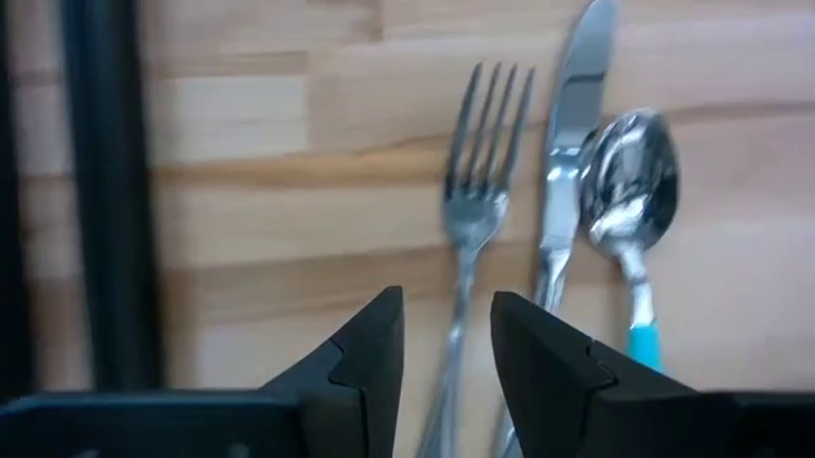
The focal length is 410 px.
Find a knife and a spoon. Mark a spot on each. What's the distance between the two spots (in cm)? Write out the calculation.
Knife: at (583, 68), depth ≈ 17.5 cm
Spoon: at (629, 196), depth ≈ 17.1 cm
Offset in the image plane ≈ 5.8 cm
Depth offset = 17.5 − 17.1 = 0.4 cm
Total distance = √(offset in the image plane² + depth offset²) = √(5.8² + 0.4²) = 5.8 cm
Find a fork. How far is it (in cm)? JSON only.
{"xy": [476, 186], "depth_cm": 17.8}
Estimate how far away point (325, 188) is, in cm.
17.9
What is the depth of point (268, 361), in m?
0.180
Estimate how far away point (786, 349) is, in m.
0.178
